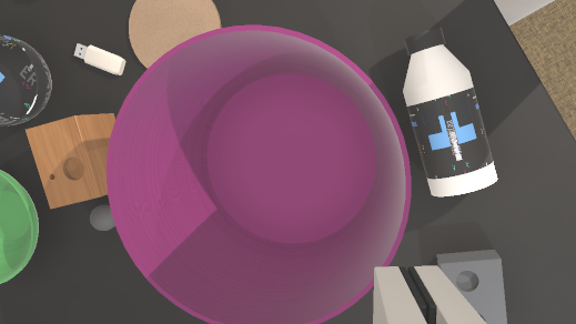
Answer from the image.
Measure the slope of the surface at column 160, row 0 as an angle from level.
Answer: 0°
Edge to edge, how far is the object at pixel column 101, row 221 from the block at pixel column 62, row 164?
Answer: 1.1 cm
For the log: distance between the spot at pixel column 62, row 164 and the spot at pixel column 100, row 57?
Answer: 10.8 cm
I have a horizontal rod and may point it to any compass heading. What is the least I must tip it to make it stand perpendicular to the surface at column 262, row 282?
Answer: 8°
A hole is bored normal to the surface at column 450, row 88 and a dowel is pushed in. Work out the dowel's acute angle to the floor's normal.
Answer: 14°
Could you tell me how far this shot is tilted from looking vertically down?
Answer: 13°
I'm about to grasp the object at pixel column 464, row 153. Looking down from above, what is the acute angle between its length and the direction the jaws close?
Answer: 74°
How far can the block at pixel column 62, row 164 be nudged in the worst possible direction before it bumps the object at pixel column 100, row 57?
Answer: 3.7 cm
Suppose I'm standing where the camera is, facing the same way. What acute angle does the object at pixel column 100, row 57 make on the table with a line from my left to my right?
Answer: 21°
